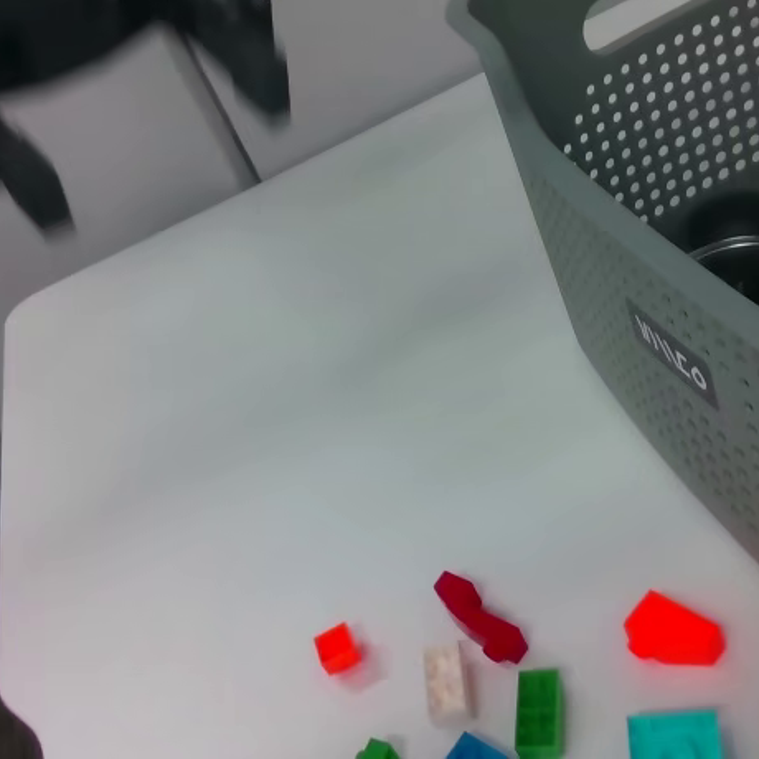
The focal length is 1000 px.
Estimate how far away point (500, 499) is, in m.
0.47
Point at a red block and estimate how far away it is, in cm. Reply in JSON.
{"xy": [669, 634], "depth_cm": 37.7}
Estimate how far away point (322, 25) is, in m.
0.76
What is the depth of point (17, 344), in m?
0.74
